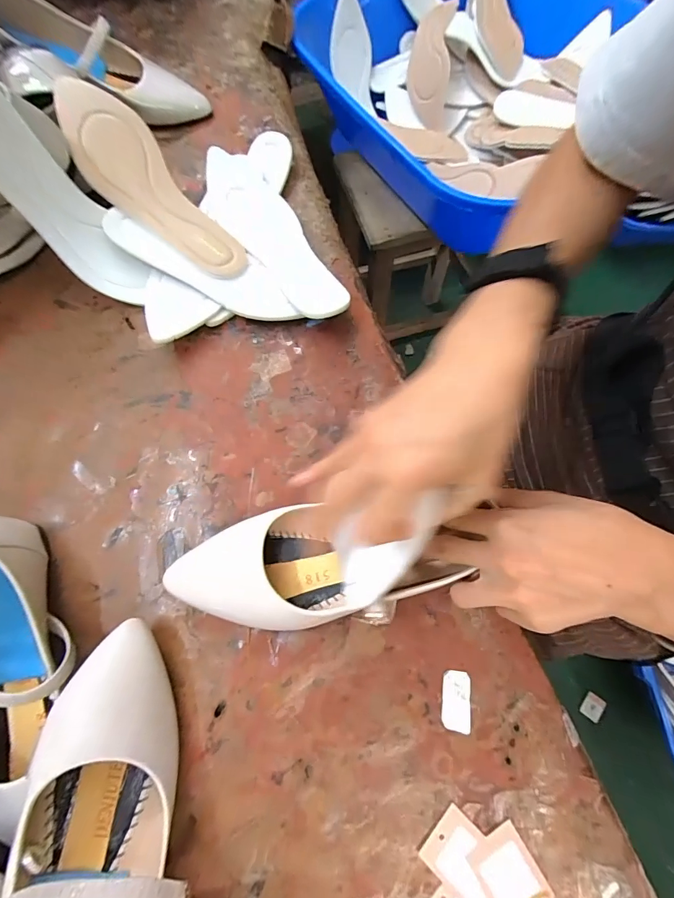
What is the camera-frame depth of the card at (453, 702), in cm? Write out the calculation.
Edge pixels: (456, 670), (456, 733)
Actual size across the view ≈ 4.7 cm
Apparent size = 733 - 670 = 63 px
Focal length ≈ 390 px
Distance = focal length · actual size / apparent size = 390 · 4.7 / 63 = 29.1 cm
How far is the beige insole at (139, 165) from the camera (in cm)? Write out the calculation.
Edge pixels: (61, 77), (219, 277)
Actual size across the view ≈ 26.7 cm
Apparent size = √((219 - 61)² + (277 - 77)²) = 255 px
Distance = focal length · actual size / apparent size = 390 · 26.7 / 255 = 40.8 cm
